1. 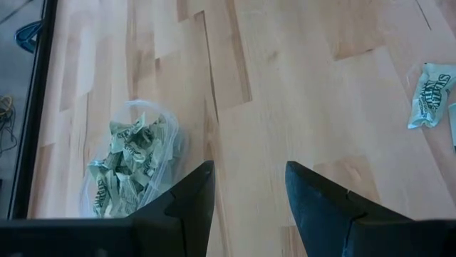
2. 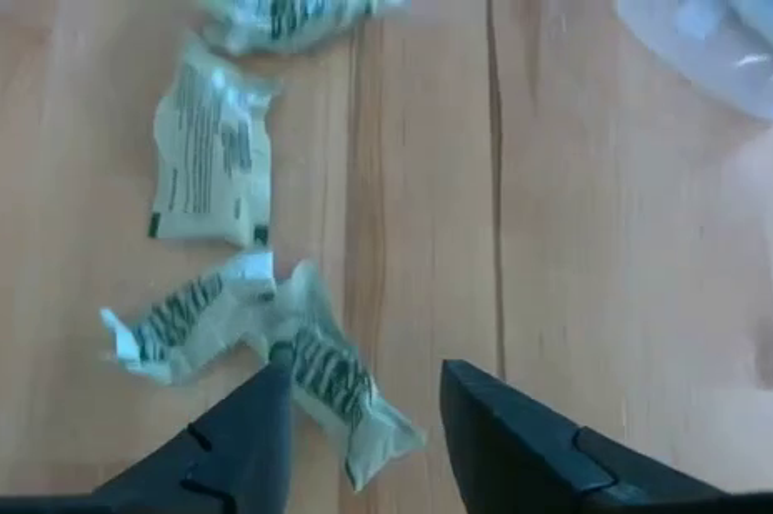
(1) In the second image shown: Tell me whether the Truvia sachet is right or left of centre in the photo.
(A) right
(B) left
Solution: (B) left
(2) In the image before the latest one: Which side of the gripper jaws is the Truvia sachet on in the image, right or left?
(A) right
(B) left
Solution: (A) right
